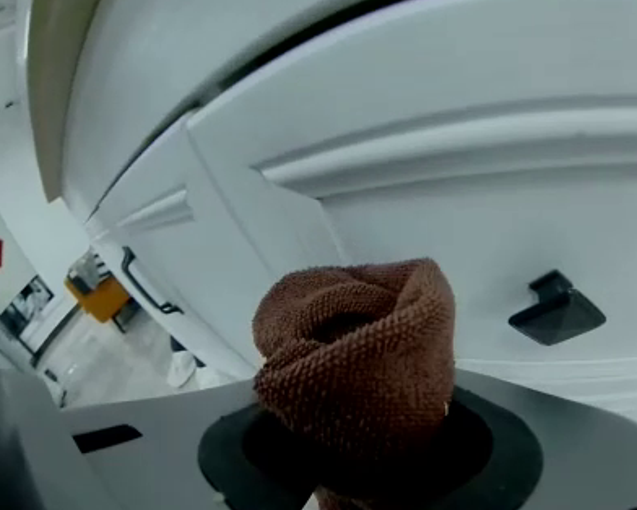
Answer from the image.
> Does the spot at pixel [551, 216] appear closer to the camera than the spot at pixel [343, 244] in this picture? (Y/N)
Y
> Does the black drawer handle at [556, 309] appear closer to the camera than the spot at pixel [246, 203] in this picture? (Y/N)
Y
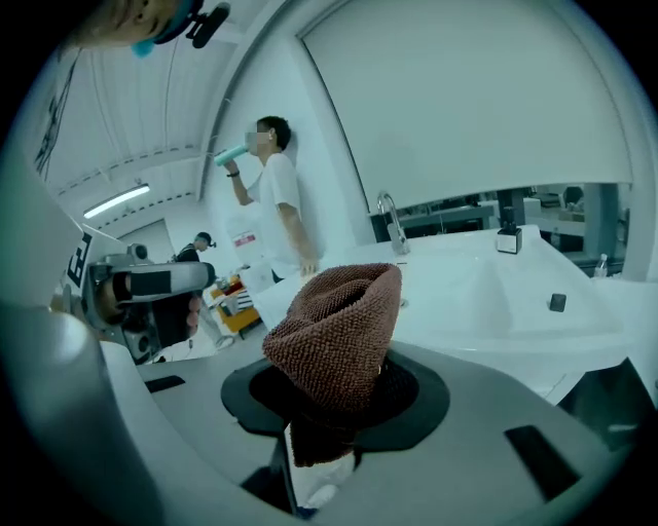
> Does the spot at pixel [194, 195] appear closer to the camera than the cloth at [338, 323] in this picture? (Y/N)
N
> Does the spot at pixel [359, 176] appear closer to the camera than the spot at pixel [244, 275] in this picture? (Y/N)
Y
